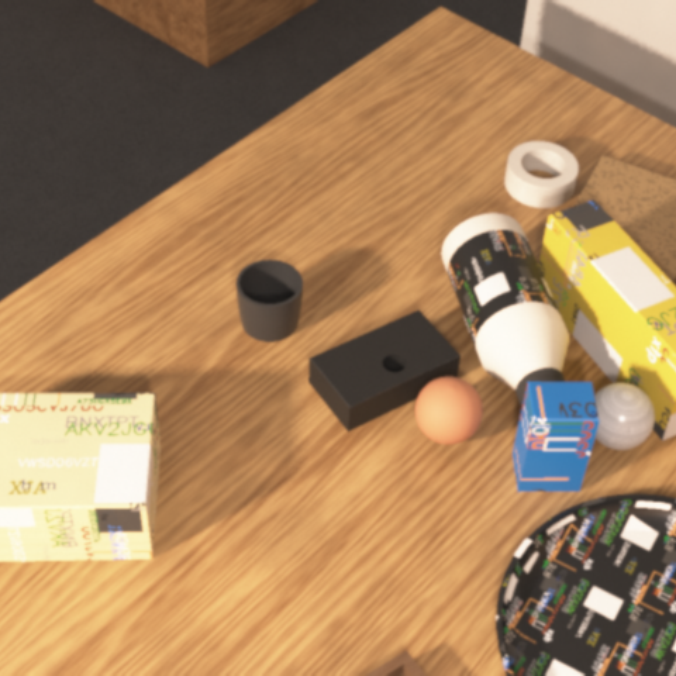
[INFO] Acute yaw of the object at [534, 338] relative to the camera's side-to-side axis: 78°
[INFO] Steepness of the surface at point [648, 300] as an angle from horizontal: 0°
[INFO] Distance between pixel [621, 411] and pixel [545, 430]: 0.064 m
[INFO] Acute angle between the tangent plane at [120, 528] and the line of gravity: 0°
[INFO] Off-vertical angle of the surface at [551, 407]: 90°
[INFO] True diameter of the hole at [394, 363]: 0.014 m
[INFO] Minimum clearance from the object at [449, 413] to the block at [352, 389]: 0.010 m
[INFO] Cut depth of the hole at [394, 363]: 0.014 m
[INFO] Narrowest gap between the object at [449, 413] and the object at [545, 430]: 0.022 m
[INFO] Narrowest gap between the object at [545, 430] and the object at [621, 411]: 0.011 m
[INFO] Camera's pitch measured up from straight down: 42°
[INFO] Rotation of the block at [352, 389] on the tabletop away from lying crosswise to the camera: 32°
